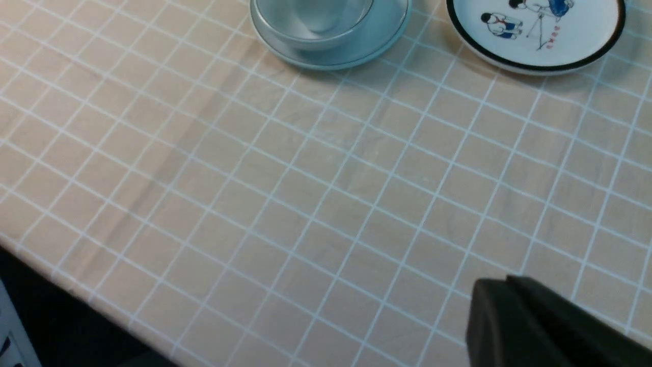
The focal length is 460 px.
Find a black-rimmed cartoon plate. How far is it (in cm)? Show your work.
Position in the image: (540, 37)
Edge pixels: (461, 37), (619, 37)
Size in the image = 619 − 461 = 158 px
Real size ≈ 16.4 cm
Depth = focal length × real size ÷ size in the image = 460 × 16.4 ÷ 158 = 47.7 cm
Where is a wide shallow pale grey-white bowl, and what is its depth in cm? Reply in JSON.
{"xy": [340, 32], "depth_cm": 49.1}
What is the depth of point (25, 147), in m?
0.493
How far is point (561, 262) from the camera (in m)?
0.425
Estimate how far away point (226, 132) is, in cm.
48.9
